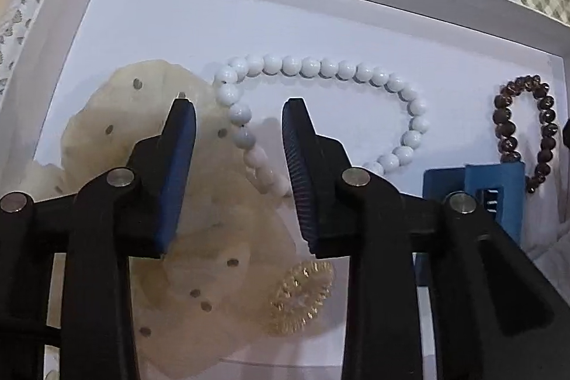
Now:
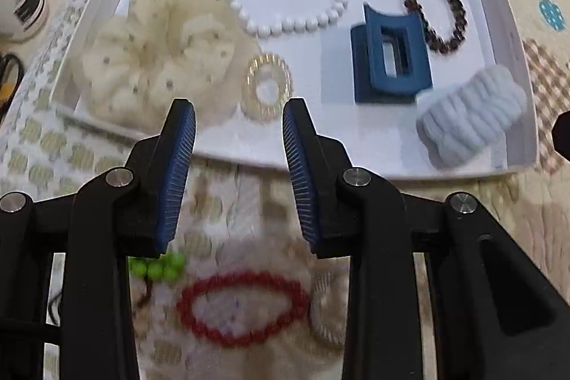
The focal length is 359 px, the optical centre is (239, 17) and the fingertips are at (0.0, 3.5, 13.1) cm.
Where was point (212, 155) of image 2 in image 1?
out of view
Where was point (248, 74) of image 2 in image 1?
[274, 305]
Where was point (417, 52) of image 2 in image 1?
[511, 218]
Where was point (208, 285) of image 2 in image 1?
out of view
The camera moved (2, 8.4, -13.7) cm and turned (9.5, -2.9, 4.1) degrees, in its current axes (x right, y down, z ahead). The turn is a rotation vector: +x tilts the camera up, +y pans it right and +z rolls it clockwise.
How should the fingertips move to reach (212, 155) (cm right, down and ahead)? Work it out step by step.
Match in image 1: out of view, so can't triangulate
Depth by eye ≈ 19.2 cm
Right of the camera ≈ -1.5 cm
Down from the camera ≈ 7.8 cm
From the fingertips = (right, down, depth) − fingertips = (-1.5, 7.8, 19.2) − (0.0, 3.5, 13.1) = (-1.5, 4.3, 6.1) cm
Would closing now pinch that exact spot? no
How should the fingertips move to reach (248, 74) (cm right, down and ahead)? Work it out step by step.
Match in image 1: (274, 305)
Lens distortion: too large to triangulate
Depth by eye ≈ 21.8 cm
Right of the camera = (x − centre x) × depth ÷ focal length = (248 − 239) × 21.8 ÷ 359 = 0.5 cm
Down from the camera = (y − centre y) × depth ÷ focal length = (74 − 17) × 21.8 ÷ 359 = 3.5 cm
From the fingertips = (right, down, depth) − fingertips = (0.5, 3.5, 21.8) − (0.0, 3.5, 13.1) = (0.5, 0.0, 8.7) cm
Would closing now pinch that exact spot? no
